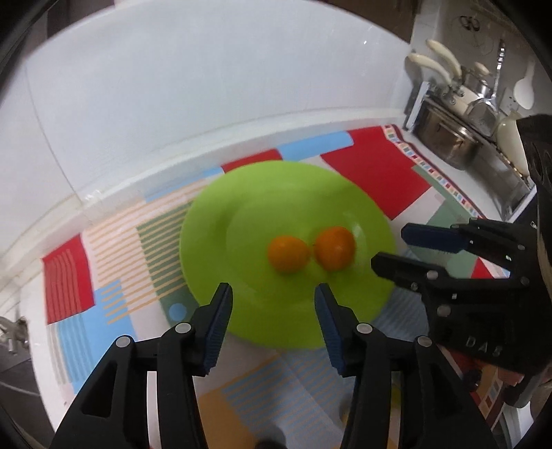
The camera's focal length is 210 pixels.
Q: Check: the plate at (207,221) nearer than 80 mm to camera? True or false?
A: false
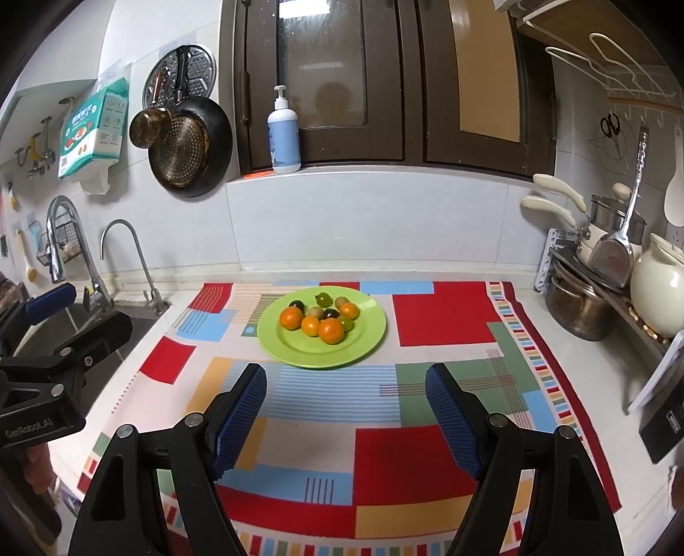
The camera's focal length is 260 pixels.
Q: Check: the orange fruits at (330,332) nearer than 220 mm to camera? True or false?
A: false
